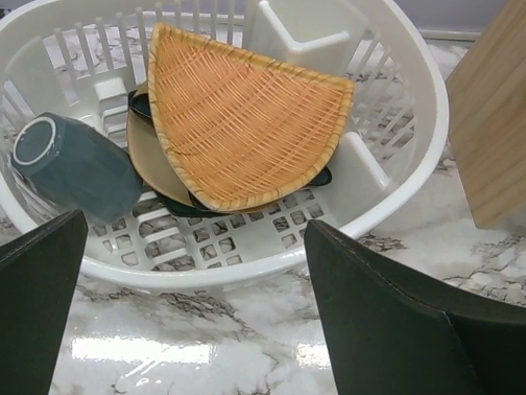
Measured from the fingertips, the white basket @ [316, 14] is 41.3 cm away.
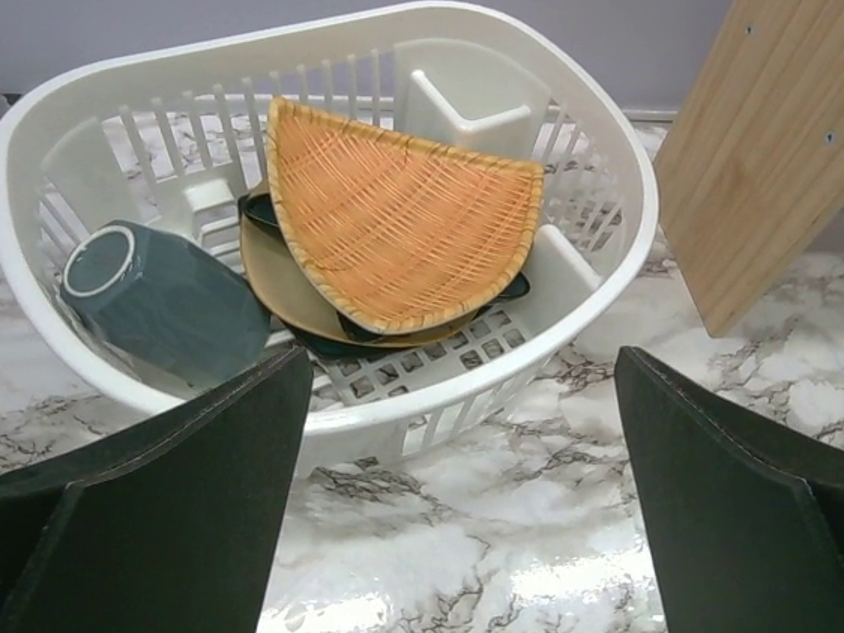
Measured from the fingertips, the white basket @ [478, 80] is 43.8 cm away.
